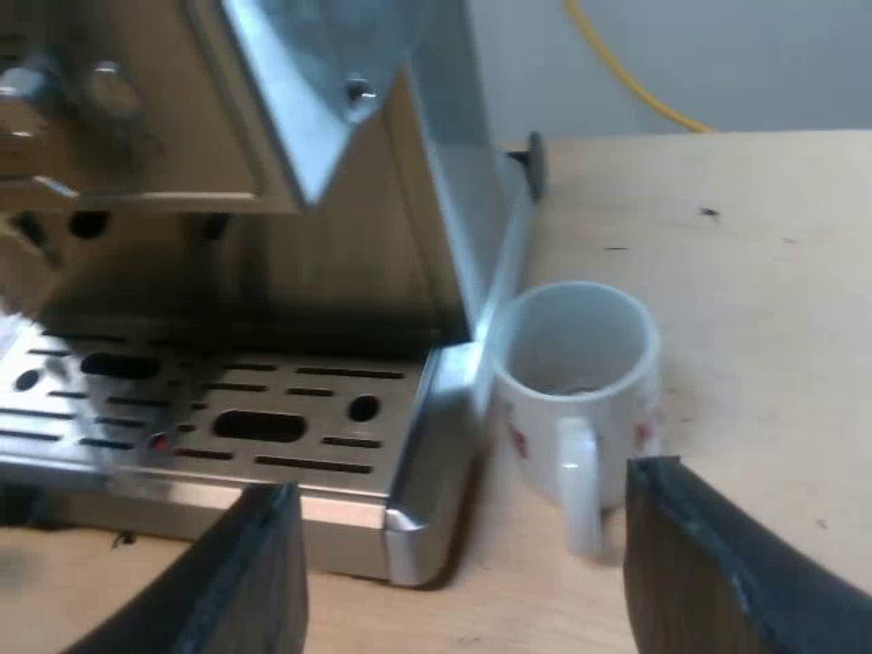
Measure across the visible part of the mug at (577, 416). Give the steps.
Actual span ≈ 13.5 cm
Endpoints: (577, 282), (577, 553)
Span in pixels = 553 - 282 = 271 px
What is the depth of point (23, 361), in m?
0.52
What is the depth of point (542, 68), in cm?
110.0
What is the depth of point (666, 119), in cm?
110.9
